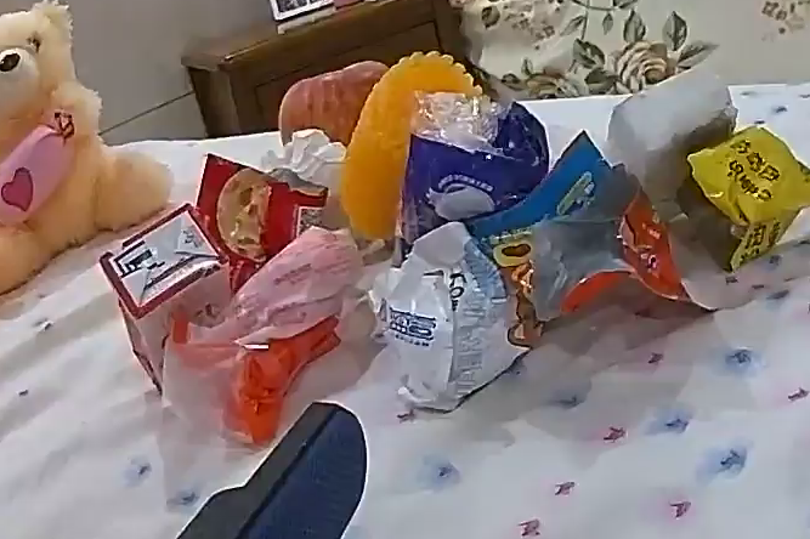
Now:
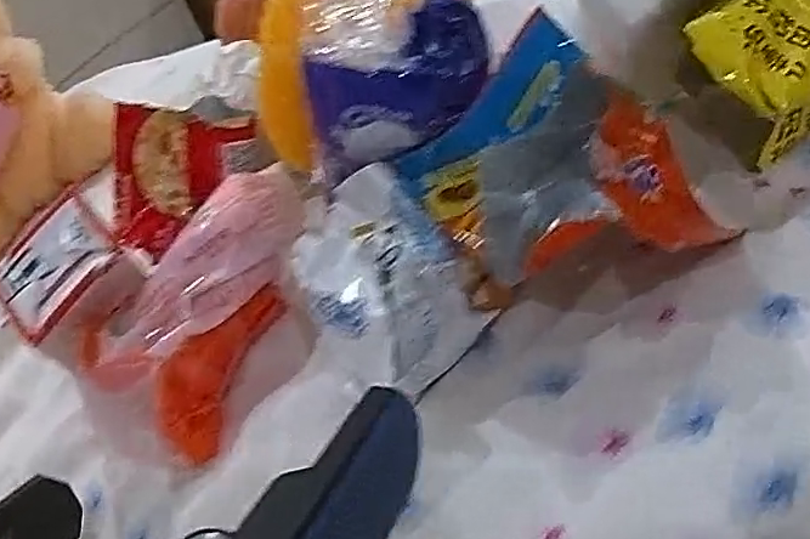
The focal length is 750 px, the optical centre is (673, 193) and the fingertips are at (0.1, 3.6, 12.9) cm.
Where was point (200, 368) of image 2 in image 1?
[275, 365]
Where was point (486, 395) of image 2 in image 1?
[513, 404]
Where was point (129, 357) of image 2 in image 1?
[218, 343]
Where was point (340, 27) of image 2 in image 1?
[443, 119]
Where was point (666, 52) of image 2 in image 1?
[671, 176]
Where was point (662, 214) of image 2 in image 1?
[662, 284]
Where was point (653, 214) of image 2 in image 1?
[656, 282]
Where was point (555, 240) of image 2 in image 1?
[585, 288]
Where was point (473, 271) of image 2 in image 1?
[516, 312]
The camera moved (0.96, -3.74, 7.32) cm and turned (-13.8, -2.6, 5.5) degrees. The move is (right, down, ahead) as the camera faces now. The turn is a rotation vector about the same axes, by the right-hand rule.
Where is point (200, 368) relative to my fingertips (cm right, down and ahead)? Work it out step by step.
In image 1: (275, 365)
Lens distortion: noticeable, but triangulation still works here
Without the rotation = (275, 365) rotated by (13.8, 2.6, -5.5) degrees = (338, 214)
Parallax in y = 214 - 368 = -154 px
Pixels from centre = 214 - 193 = 21 px
Depth = (focal length * move down - pixels from centre * move ahead) / parallax = (750 * (-3.74) - 21 * 7.32) / (-154) = (-2805 - 153.72) / (-154) = -2958.72 / (-154) = 19.2 cm
Right of the camera ≈ -14.5 cm
Down from the camera ≈ 5.3 cm
From the fingertips = (right, down, depth) - fingertips = (-14.5, 5.3, 19.2) - (0.1, 3.6, 12.9) = (-14.6, 1.7, 6.3) cm
Between the fingers? no
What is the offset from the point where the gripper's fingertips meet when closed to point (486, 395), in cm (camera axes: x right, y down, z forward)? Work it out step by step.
In image 1: (513, 404)
Lens distortion: small
Without the rotation = (513, 404) rotated by (13.8, 2.6, -5.5) degrees = (565, 229)
Parallax in y = 229 - 395 = -166 px
Pixels from centre = 229 - 193 = 36 px
Depth = (focal length * move down - pixels from centre * move ahead) / parallax = (750 * (-3.74) - 36 * 7.32) / (-166) = (-2805 - 263.52) / (-166) = -3068.52 / (-166) = 18.5 cm
Right of the camera ≈ -4.8 cm
Down from the camera ≈ 5.2 cm
From the fingertips = (right, down, depth) - fingertips = (-4.8, 5.2, 18.5) - (0.1, 3.6, 12.9) = (-4.9, 1.6, 5.6) cm
Between the fingers? no
